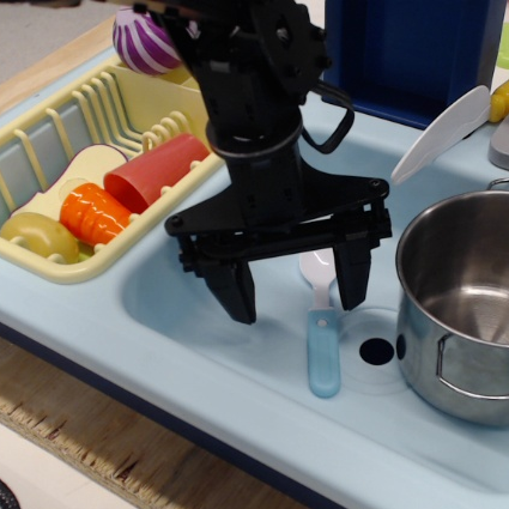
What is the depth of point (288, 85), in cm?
27.0
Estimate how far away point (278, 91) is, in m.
0.280
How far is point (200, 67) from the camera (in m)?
0.272
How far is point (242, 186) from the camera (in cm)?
30.6
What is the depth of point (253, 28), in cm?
28.0
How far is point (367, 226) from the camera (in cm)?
33.2
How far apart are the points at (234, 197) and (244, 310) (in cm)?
5.9
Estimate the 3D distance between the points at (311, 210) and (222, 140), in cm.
5.4
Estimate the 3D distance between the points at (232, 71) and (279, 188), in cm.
5.9
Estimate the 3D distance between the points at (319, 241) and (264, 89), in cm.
9.1
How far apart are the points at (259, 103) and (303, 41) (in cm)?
2.9
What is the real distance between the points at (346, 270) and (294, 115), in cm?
8.2
